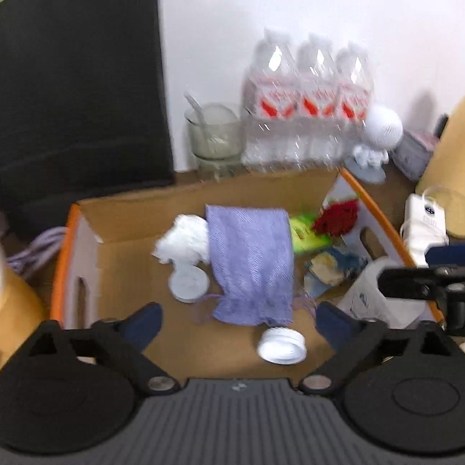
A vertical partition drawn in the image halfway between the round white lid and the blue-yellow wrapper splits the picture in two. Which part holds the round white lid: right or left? Left
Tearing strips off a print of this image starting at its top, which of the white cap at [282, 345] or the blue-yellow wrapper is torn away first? The blue-yellow wrapper
